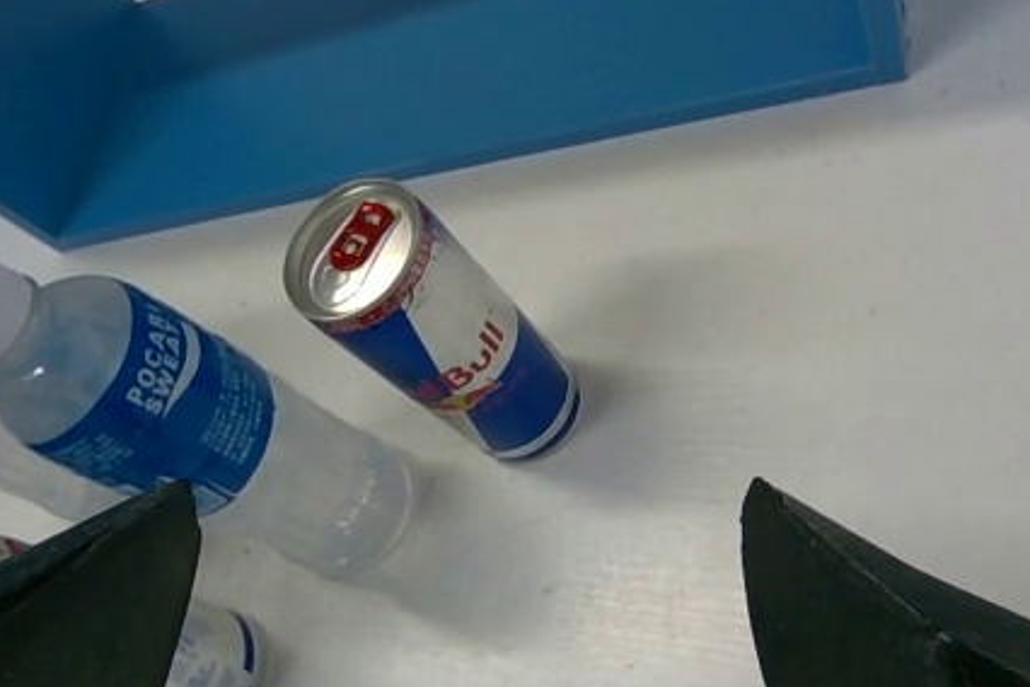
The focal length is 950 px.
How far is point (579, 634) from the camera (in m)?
0.357
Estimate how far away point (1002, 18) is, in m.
0.379
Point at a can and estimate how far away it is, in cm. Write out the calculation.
Pixel: (378, 276)
Edge pixels: (386, 376), (487, 275)
Size in pixels = sqrt((487 - 386)^2 + (376 - 275)^2) = 143 px
Real size: about 4.8 cm
Distance = focal length * real size / size in pixels = 950 * 4.8 / 143 = 31.9 cm
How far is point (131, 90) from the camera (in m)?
0.635
